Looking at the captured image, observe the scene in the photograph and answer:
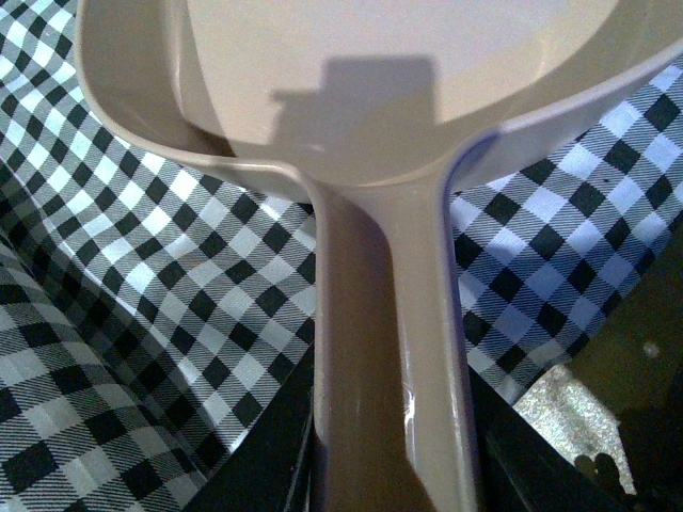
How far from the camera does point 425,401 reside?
7.8 centimetres

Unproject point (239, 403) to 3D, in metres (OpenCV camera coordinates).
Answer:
(-0.040, 0.055, 0.166)

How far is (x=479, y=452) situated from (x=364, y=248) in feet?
0.152

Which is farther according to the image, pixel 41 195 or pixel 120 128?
pixel 41 195

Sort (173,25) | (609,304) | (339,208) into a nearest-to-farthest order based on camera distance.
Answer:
(339,208), (609,304), (173,25)

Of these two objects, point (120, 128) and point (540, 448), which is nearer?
point (540, 448)

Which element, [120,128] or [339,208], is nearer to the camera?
[339,208]

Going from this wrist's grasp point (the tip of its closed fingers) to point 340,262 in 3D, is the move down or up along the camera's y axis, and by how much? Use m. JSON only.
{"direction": "up", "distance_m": 0.021}

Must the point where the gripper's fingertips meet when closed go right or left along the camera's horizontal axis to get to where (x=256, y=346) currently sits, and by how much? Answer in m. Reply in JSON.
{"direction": "left", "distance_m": 0.042}

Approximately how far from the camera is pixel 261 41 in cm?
18.8

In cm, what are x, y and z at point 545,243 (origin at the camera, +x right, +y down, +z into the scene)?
(7.4, -0.7, 15.3)

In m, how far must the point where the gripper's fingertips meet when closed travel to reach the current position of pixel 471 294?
0.066

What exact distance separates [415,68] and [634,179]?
0.091 m

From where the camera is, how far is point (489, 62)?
0.527 ft

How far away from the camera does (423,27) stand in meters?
0.171

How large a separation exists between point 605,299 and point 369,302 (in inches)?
4.44

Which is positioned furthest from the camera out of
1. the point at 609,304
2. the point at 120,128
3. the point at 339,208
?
the point at 609,304

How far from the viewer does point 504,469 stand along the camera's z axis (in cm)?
6.8

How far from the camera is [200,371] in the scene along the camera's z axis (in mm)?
172

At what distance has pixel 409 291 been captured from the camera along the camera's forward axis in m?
0.087

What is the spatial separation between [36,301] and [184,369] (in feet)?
0.197

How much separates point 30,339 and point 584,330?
0.633 feet

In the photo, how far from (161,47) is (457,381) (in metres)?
0.192

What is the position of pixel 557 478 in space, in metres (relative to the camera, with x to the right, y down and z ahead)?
(0.033, 0.033, 0.064)

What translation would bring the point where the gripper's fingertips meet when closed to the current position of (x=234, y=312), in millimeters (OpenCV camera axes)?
(-51, -1, 68)

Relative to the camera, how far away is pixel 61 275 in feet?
0.634

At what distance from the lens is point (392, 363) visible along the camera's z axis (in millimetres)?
85
